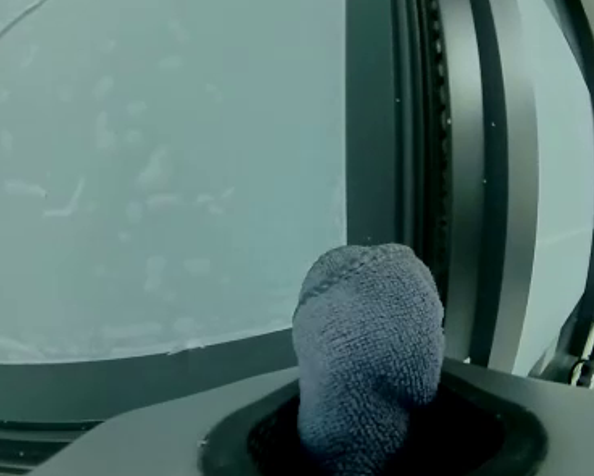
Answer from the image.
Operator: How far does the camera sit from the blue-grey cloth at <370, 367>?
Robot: approx. 0.059m
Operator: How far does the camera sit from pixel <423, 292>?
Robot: approx. 0.065m
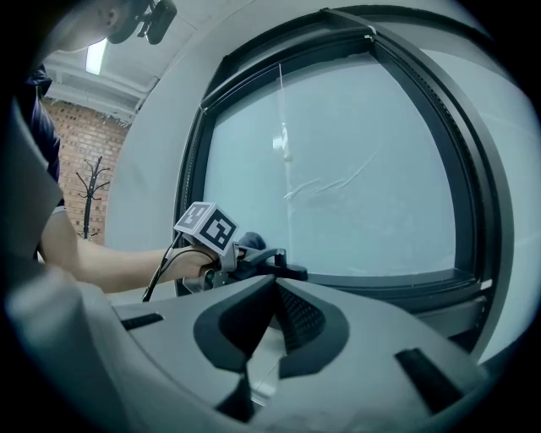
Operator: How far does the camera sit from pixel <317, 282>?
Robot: approx. 0.211m
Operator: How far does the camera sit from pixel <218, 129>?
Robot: approx. 0.526m
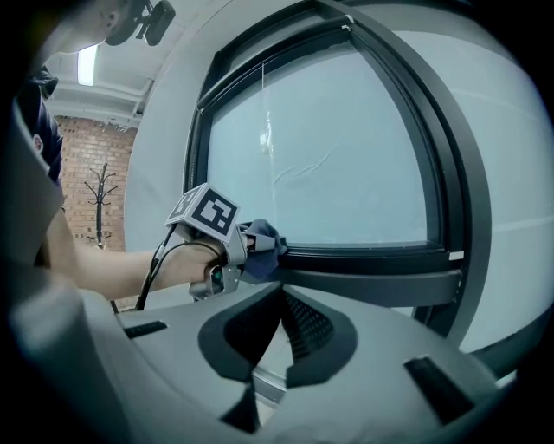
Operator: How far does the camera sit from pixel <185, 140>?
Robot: approx. 0.547m
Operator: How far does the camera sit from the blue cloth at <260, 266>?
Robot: approx. 0.242m
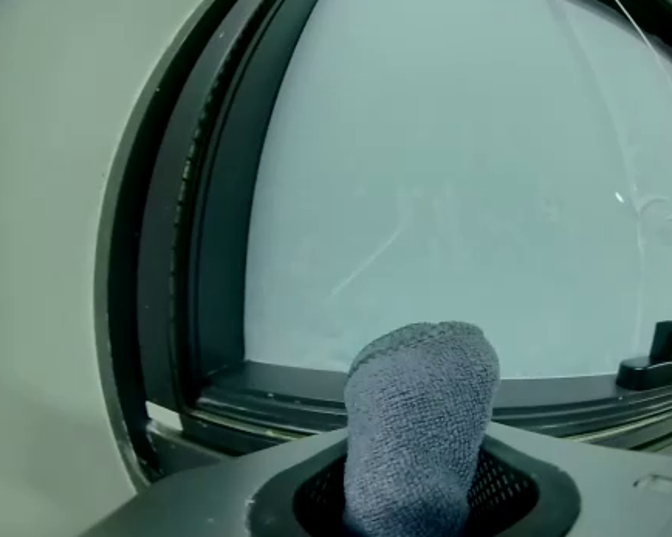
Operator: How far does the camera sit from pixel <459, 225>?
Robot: approx. 0.169m
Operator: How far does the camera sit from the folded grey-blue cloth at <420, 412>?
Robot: approx. 0.053m
